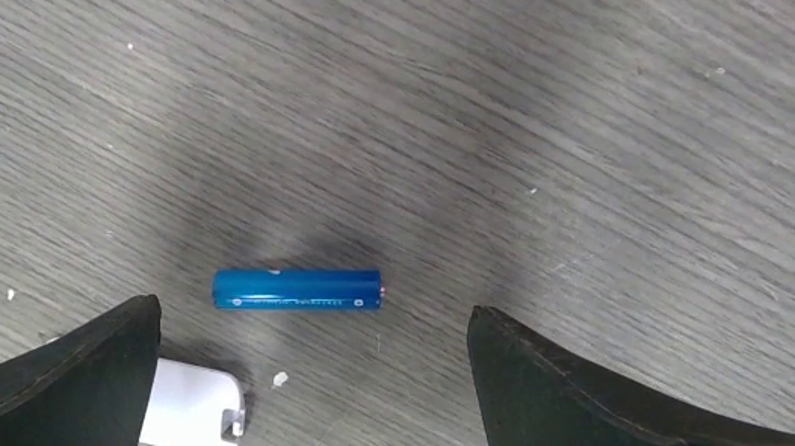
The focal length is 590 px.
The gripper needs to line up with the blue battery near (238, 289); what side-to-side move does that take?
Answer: Left: 2cm.
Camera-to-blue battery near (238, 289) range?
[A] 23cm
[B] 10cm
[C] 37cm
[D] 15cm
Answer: D
